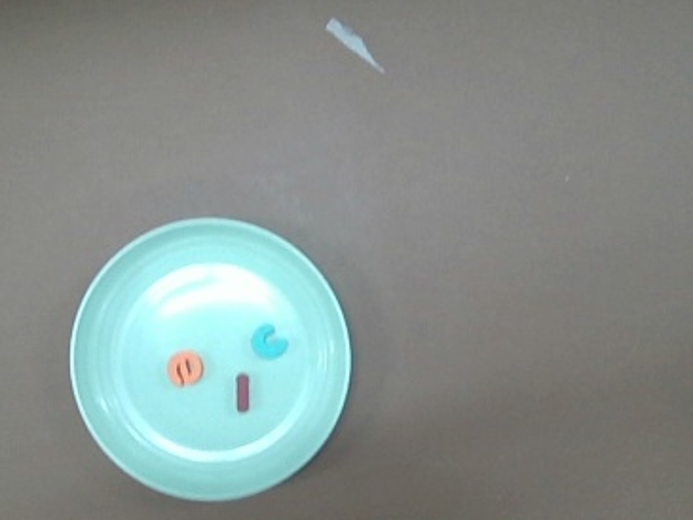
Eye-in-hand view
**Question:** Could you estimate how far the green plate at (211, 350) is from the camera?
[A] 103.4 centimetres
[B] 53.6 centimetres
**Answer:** [B]

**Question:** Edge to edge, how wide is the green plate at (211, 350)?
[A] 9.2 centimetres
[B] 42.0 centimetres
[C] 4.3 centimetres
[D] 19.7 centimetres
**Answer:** [D]

